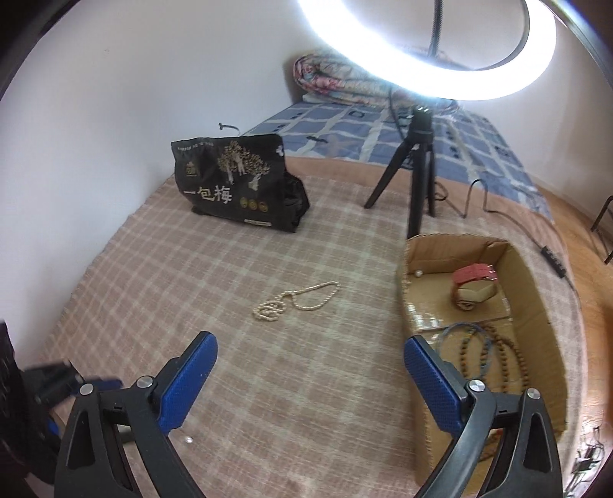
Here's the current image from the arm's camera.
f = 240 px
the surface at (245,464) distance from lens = 16.7 centimetres
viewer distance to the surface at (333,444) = 17.6 centimetres
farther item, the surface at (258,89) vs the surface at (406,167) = the surface at (258,89)
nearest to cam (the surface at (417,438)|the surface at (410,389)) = the surface at (417,438)
